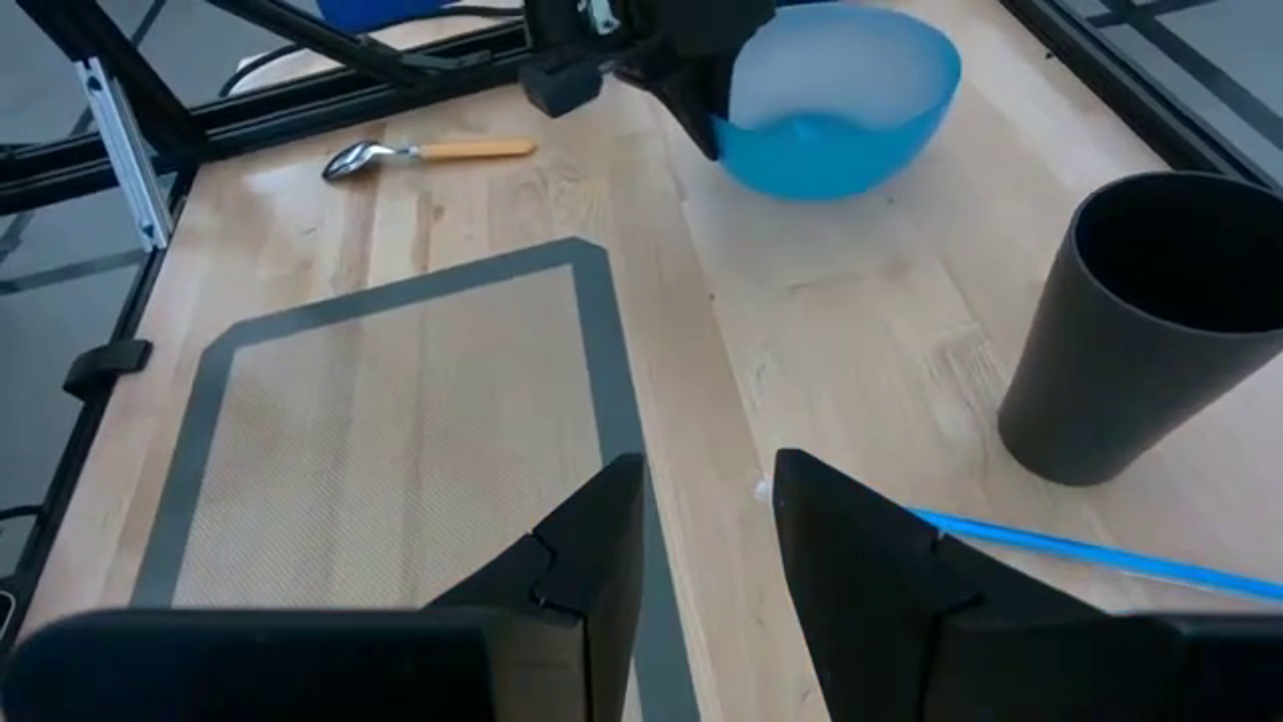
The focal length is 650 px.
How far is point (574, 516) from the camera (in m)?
0.078
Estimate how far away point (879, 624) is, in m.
0.068
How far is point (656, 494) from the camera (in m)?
0.339
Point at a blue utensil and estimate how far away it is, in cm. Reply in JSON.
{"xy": [1083, 552], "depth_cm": 28.5}
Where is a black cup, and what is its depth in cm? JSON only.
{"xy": [1153, 331], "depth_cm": 20.5}
